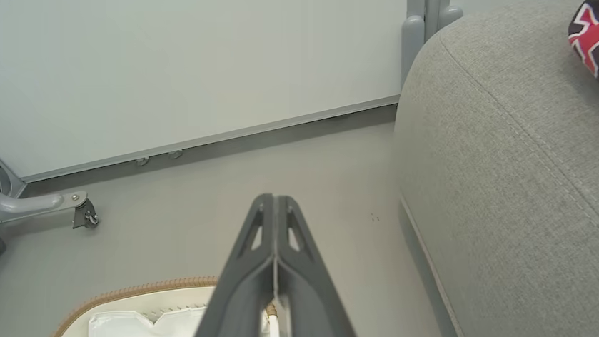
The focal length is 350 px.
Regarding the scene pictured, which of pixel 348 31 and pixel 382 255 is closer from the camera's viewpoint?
pixel 382 255

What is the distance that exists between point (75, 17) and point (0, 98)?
10.32 inches

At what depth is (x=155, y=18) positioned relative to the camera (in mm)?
589

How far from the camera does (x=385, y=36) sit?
66.1cm

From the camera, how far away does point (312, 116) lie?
0.756 metres

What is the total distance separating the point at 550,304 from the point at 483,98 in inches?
6.50

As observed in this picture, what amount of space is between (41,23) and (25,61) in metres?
0.091

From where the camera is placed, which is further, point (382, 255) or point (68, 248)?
point (68, 248)

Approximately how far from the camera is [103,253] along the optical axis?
67.0 cm

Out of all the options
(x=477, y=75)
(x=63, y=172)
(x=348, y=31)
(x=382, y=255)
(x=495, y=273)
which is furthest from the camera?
(x=63, y=172)

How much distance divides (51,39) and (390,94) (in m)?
0.655

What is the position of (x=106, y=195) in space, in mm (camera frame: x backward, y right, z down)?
(-797, -465, 67)

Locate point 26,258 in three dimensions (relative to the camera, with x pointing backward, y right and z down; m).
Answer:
(-0.701, -0.600, 0.198)

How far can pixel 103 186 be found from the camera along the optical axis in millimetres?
824

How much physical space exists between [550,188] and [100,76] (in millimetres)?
707

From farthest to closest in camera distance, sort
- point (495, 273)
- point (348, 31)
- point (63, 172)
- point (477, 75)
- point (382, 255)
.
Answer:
point (63, 172) > point (348, 31) > point (382, 255) > point (477, 75) > point (495, 273)

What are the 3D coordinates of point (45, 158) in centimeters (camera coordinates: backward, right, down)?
(-75.4, -59.2, -2.5)

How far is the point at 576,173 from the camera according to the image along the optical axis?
23.0 cm

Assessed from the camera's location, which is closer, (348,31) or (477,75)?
(477,75)

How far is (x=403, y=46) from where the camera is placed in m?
0.670

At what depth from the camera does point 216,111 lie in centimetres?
72.5

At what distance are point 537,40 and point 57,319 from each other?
78.9cm

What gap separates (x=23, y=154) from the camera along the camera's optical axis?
742mm
